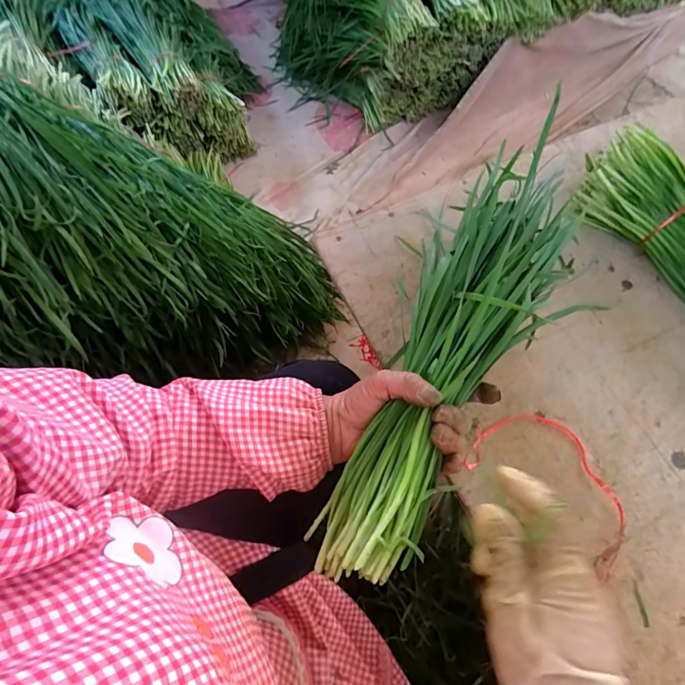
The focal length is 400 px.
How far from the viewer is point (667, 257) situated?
0.46 metres

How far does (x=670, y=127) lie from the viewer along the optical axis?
1.917ft

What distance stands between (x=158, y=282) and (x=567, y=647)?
0.57 meters

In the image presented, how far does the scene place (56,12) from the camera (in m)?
0.87

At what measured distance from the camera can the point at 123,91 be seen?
0.82 metres

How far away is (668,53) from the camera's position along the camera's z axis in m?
1.23

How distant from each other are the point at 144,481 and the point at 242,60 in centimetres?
132.8

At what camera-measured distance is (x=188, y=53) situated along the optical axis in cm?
97.7

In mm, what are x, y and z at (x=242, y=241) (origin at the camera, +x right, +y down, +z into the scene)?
(-180, -181, 714)

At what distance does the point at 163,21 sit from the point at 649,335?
1.17 metres

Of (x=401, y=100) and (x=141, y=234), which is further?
(x=401, y=100)

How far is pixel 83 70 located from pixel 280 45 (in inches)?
23.92

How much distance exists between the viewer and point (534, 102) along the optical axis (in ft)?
3.70

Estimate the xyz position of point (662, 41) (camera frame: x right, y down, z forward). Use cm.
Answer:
(95.2, -89.4, 118.0)

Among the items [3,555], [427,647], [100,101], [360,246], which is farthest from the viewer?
[100,101]

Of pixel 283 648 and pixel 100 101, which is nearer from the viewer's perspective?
pixel 283 648

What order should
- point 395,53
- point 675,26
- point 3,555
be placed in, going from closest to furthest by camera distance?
point 3,555
point 395,53
point 675,26

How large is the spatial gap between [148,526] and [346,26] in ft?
3.98

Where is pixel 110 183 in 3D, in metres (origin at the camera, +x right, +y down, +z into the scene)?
(-0.317, -0.217, 0.541)

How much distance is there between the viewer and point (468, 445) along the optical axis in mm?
401

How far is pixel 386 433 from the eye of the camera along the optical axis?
0.30 metres

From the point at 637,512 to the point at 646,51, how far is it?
1.40 m
